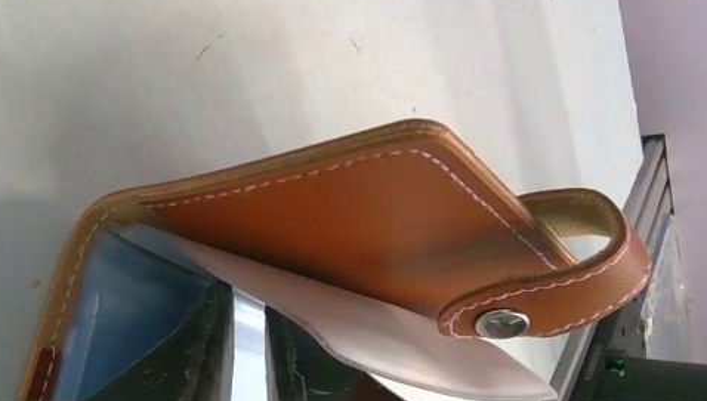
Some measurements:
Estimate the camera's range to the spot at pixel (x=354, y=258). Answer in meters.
0.120 meters
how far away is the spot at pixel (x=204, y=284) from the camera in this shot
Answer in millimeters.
138 millimeters
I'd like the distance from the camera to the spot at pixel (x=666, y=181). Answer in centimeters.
63.7 centimeters
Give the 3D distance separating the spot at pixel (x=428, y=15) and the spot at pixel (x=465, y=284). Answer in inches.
6.2 inches
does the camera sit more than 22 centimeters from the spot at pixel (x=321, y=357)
nope
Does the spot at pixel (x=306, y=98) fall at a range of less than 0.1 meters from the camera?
nope
